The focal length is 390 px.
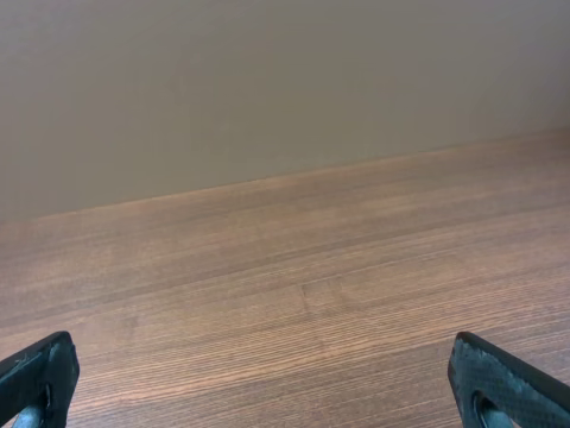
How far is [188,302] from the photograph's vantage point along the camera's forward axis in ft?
1.239

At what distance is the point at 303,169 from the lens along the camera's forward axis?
25.11 inches

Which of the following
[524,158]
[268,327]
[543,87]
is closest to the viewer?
[268,327]

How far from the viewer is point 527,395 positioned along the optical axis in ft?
0.229

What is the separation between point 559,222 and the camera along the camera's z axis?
0.450 m

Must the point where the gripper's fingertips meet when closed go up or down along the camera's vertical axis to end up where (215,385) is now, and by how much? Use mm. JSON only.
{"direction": "down", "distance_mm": 97}

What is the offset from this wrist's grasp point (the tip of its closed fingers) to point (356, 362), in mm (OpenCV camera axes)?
(61, 82, 208)

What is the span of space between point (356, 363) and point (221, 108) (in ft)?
1.319

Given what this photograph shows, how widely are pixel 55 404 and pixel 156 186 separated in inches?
21.30

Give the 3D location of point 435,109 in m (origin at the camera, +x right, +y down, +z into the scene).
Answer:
(0.244, -0.169, 0.639)

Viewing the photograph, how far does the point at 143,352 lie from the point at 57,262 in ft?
0.703

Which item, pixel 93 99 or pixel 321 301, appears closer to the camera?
pixel 321 301

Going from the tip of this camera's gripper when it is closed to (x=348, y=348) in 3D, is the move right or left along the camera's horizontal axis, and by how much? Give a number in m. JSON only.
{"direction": "right", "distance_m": 0.057}

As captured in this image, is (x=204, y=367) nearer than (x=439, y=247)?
Yes

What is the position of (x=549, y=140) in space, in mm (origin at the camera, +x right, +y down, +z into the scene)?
(444, -123, 665)

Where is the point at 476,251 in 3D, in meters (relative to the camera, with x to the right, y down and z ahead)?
(0.202, 0.040, 0.415)

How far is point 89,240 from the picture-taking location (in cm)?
49.8

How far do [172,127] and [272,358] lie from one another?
380 mm

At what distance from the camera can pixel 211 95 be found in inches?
21.61

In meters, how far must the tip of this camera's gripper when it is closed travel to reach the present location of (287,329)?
0.251

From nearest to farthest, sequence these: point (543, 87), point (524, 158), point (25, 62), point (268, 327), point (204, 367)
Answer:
1. point (204, 367)
2. point (268, 327)
3. point (25, 62)
4. point (524, 158)
5. point (543, 87)

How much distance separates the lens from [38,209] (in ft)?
1.876

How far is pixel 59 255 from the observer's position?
1.556ft

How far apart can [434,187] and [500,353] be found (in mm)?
503

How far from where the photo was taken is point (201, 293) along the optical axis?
0.389m

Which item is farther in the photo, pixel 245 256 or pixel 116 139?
pixel 116 139

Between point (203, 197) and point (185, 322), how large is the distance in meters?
0.263
